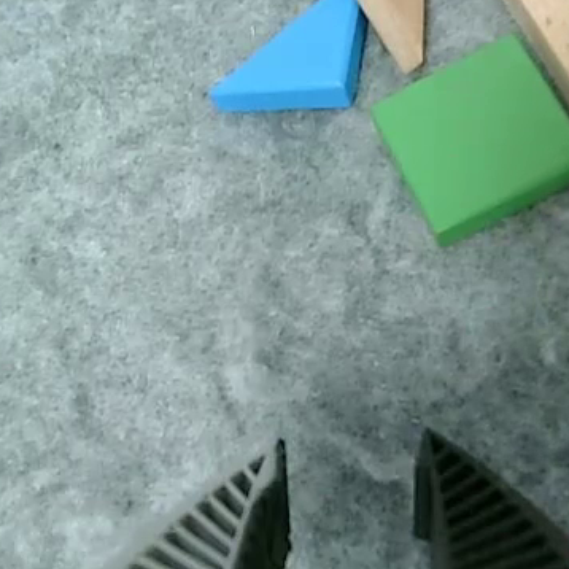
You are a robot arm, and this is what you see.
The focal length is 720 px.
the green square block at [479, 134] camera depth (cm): 14.6
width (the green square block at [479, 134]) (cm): 3.3
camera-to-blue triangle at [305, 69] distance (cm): 16.1
